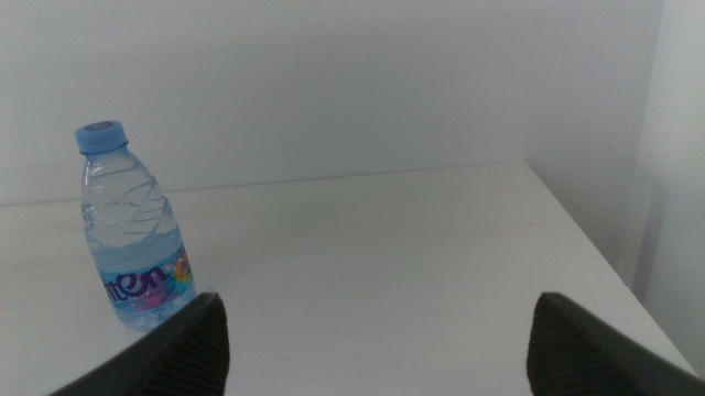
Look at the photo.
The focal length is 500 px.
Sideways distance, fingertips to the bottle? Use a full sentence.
Relative to the jaws, the side-to-side position of the bottle is 16.6 centimeters left.
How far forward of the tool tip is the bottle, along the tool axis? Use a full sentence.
The fingertips would draw level with the bottle after a forward move of 23.2 centimeters.
